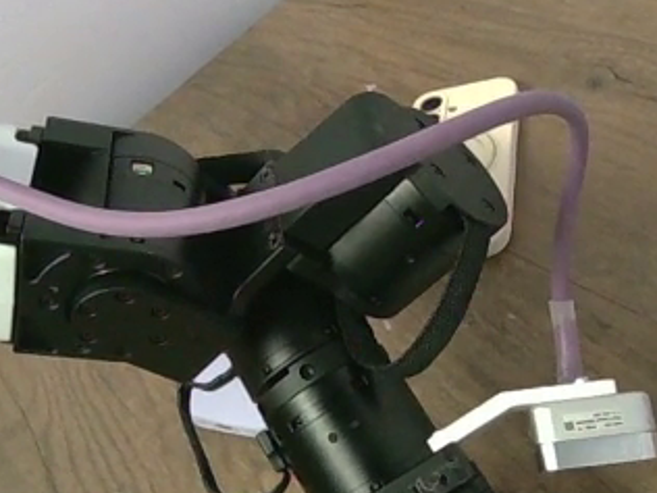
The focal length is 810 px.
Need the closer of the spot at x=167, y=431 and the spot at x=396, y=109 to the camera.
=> The spot at x=396, y=109
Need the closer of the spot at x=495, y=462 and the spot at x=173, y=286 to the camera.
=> The spot at x=173, y=286
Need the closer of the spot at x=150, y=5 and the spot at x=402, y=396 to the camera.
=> The spot at x=402, y=396
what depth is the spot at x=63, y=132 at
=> 11.4 in
